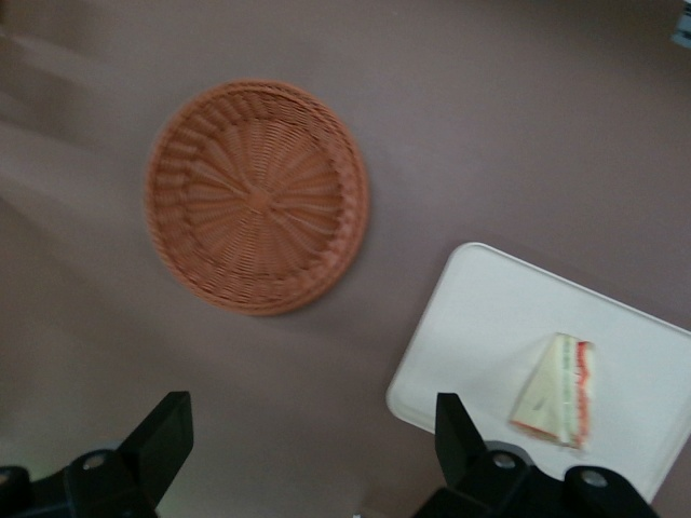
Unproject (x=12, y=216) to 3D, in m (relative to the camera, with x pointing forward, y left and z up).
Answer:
(0.621, 0.502, 0.072)

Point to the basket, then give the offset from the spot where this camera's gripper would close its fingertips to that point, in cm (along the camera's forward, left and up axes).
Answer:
(256, 196), offset (40.1, 11.2, 14.4)

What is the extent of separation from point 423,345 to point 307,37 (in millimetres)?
442

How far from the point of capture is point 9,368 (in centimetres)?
64.6

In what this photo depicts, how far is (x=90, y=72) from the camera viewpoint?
1.927 feet

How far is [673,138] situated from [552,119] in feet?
0.483

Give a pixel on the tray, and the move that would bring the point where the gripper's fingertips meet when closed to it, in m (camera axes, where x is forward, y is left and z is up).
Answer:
(476, 314), offset (0.399, -0.184, -0.015)

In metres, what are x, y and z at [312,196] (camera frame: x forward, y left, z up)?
(0.556, 0.048, 0.090)

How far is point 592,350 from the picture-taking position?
0.551 m

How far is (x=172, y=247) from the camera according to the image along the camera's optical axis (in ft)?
1.833

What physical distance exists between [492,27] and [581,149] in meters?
0.191

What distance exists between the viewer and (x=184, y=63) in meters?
0.572

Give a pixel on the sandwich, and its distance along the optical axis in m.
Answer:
(558, 390), 0.560 m

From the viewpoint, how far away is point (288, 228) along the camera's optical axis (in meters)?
0.564

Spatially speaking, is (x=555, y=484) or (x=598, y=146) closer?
(x=555, y=484)

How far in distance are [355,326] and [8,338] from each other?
538 mm

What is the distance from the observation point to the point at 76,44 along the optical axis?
0.586m

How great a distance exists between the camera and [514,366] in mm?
564

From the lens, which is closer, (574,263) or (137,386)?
(574,263)

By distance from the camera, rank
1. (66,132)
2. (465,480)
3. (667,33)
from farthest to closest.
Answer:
(66,132), (667,33), (465,480)
